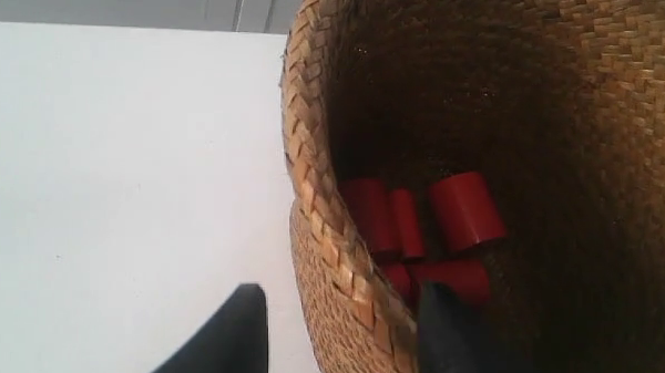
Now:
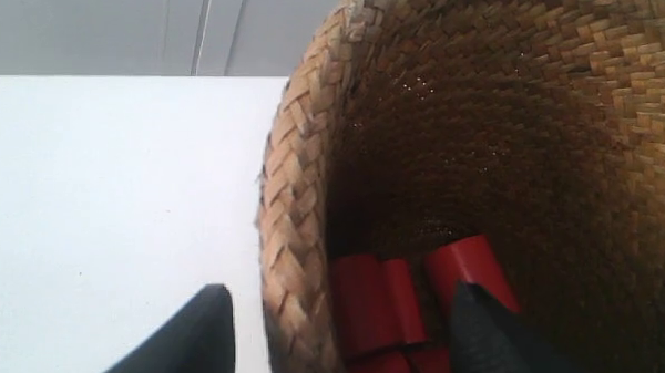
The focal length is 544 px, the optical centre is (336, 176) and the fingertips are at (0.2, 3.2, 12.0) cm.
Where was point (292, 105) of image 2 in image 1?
[306, 9]
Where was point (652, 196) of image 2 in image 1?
[616, 128]
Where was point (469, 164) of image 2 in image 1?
[465, 104]
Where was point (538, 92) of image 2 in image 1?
[518, 36]
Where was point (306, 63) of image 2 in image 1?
out of view
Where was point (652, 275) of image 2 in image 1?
[616, 197]
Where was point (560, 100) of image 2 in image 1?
[537, 43]
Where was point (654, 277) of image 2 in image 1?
[618, 199]
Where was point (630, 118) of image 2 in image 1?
[595, 59]
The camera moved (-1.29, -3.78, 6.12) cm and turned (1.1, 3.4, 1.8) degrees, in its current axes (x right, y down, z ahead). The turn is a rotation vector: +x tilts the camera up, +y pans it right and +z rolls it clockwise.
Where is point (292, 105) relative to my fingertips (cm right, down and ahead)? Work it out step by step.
Same point in image 1: (306, 9)
Lens distortion: small
Corrected for the turn = (306, 9) rotated by (-1.1, -3.4, -1.8) degrees = (269, 21)
Parallax in y = 21 - 105 = -84 px
Pixels from centre = 21 - 176 = -155 px
Depth = (focal length · move down - pixels from centre · move ahead) / parallax = (544 · (-3.78) - (-155) · 6.12) / (-84) = (-2056.32 - (-948.6)) / (-84) = -1107.72 / (-84) = 13.2 cm
Right of the camera = (x - centre x) · depth / focal length = (292 - 336) · 13.2 / 544 = -1.1 cm
Down from the camera = (y - centre y) · depth / focal length = (105 - 176) · 13.2 / 544 = -1.7 cm
From the fingertips = (right, down, depth) - fingertips = (-1.1, -1.7, 13.2) - (0.2, 3.2, 12.0) = (-1.3, -4.9, 1.2) cm
Between the fingers? no
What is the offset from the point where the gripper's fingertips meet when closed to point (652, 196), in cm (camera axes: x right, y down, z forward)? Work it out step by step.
Same point in image 1: (616, 128)
Lens distortion: small
Corrected for the turn = (616, 128) rotated by (-1.1, -3.4, -1.8) degrees = (575, 132)
Parallax in x = 575 - 652 = -77 px
Pixels from centre = 575 - 336 = 239 px
Depth = (focal length · move right - pixels from centre · move ahead) / parallax = (544 · (-1.29) - 239 · 6.12) / (-77) = (-701.76 - 1462.68) / (-77) = -2164.44 / (-77) = 28.1 cm
Right of the camera ≈ 16.1 cm
Down from the camera ≈ 1.0 cm
From the fingertips = (right, down, depth) - fingertips = (16.1, 1.0, 28.1) - (0.2, 3.2, 12.0) = (15.9, -2.2, 16.1) cm
Between the fingers? no
